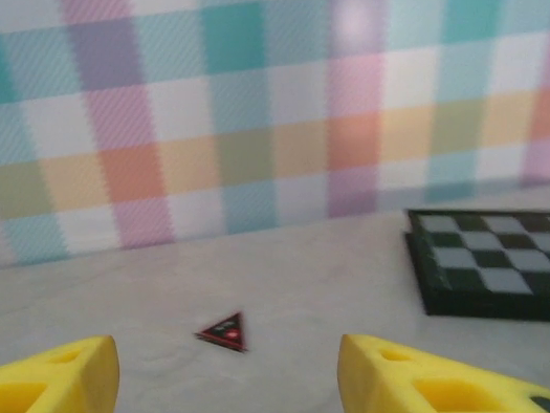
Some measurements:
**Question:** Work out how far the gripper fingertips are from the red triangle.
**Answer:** 40 centimetres.

